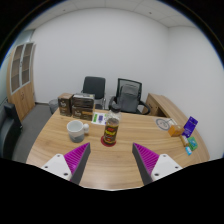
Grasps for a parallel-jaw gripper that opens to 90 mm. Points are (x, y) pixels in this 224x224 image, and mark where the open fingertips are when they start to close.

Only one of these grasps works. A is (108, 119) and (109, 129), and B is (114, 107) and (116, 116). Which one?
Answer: B

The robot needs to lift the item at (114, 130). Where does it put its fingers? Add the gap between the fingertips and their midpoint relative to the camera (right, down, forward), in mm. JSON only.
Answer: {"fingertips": [[105, 112], [124, 112]], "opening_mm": 86, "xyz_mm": [12, 4, 383]}

